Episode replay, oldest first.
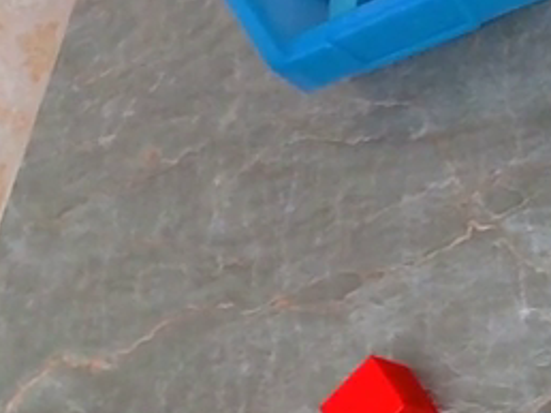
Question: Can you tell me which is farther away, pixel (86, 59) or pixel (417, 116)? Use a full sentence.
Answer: Of pixel (86, 59) and pixel (417, 116), the more remote from the camera is pixel (86, 59).

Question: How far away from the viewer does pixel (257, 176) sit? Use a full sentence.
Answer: The z-distance from the camera to pixel (257, 176) is 51.9 centimetres.

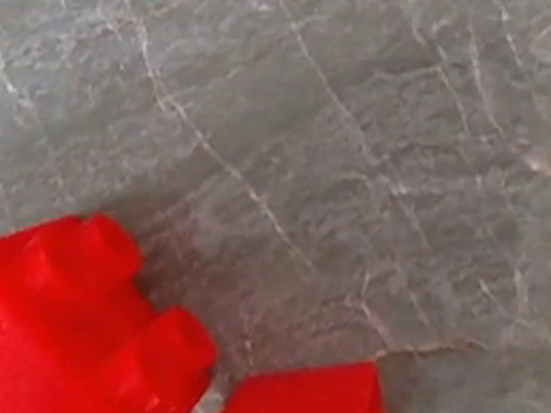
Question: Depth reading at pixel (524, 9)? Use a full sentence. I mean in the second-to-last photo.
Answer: Looking through the camera, pixel (524, 9) is about 42.6 centimetres away.

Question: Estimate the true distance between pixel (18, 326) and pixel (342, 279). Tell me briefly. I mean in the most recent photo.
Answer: Straight-line distance, pixel (18, 326) to pixel (342, 279): 4.5 centimetres.

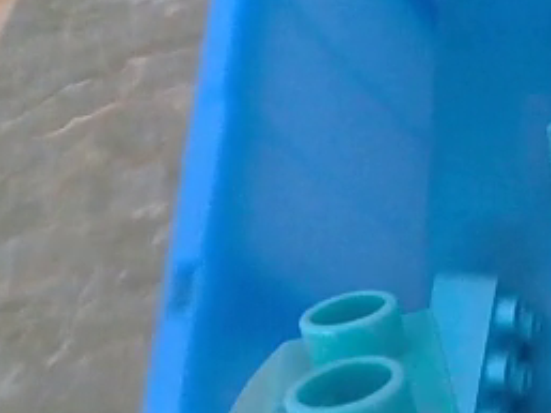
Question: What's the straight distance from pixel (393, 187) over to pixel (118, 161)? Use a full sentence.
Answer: Taking depth into account, pixel (393, 187) and pixel (118, 161) are 16.5 centimetres apart.

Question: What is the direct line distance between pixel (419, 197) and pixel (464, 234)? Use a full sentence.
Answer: From pixel (419, 197) to pixel (464, 234) it is 2.0 centimetres.

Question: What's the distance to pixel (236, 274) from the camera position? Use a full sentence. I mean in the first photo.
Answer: Seen from the camera, pixel (236, 274) lies at a depth of 50.3 centimetres.

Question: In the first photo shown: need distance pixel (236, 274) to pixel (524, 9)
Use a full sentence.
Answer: Pixel (236, 274) and pixel (524, 9) are 22.1 centimetres apart.

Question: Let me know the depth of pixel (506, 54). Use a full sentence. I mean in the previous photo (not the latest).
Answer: Pixel (506, 54) sits 10.9 centimetres from the camera.

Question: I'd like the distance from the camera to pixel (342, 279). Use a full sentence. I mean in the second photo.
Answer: Judging by eye, pixel (342, 279) is 11.7 centimetres from the camera.

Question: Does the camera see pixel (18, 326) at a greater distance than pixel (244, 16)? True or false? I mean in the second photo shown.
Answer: False

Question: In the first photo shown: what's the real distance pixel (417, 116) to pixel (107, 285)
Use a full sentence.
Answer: The straight-line distance between pixel (417, 116) and pixel (107, 285) is 25.5 centimetres.

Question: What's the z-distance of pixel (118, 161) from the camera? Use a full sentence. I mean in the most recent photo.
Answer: Pixel (118, 161) has a depth from the camera of 39.0 centimetres.

